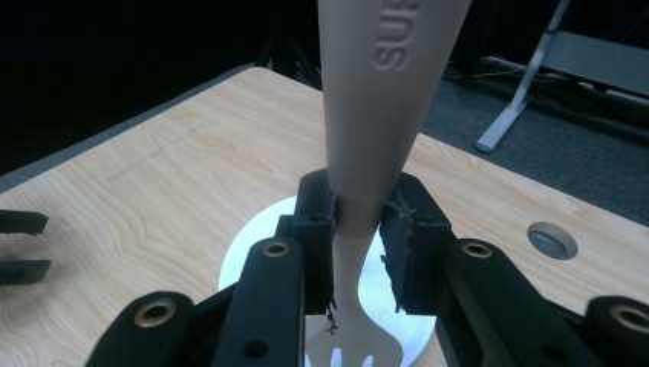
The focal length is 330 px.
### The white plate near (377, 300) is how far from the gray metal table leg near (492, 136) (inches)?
48.8 inches

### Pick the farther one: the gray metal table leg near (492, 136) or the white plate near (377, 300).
the gray metal table leg

